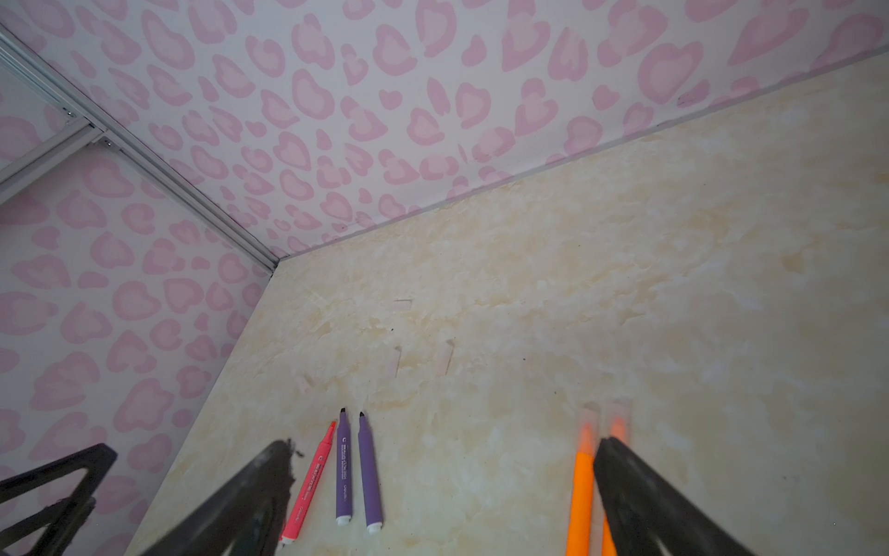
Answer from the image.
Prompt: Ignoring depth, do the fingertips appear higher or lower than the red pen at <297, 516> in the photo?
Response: Higher

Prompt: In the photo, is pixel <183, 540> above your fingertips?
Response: No

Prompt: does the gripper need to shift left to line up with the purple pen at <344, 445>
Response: Yes

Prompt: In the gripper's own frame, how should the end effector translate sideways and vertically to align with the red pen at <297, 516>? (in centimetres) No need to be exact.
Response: Left by 16 centimetres and down by 30 centimetres

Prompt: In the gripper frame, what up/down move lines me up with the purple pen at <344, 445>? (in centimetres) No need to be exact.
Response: Down by 25 centimetres

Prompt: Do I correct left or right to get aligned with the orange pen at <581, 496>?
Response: Right

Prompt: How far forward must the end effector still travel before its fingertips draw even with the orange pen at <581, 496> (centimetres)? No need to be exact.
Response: 9 centimetres

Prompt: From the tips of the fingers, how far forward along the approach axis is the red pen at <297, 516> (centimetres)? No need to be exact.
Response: 14 centimetres

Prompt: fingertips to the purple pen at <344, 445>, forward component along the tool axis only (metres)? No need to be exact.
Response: 0.20 metres

